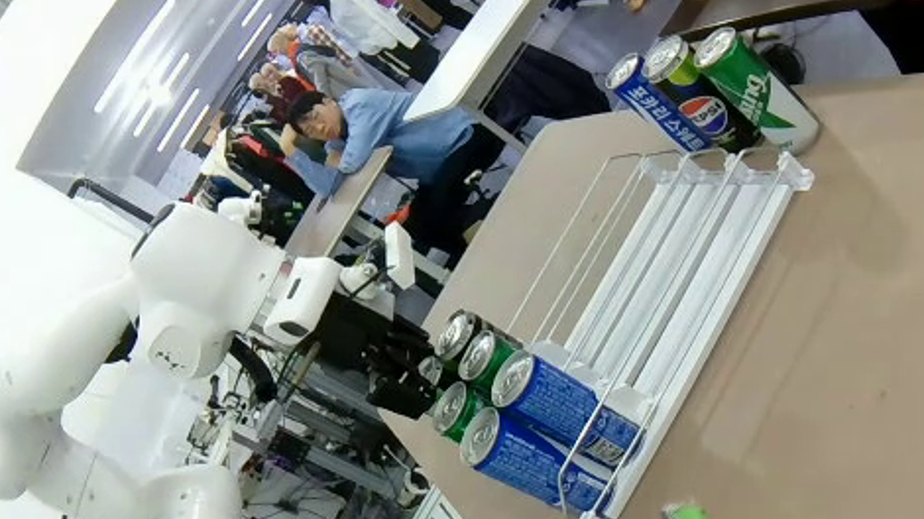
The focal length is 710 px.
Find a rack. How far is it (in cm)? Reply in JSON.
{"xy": [673, 236], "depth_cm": 73.7}
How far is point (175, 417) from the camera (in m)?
2.67
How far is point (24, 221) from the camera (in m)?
3.55
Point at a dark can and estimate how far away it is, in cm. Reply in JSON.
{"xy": [667, 63], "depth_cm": 65.0}
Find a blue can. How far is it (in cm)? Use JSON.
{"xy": [502, 449], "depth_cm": 55.9}
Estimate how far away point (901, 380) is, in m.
0.44
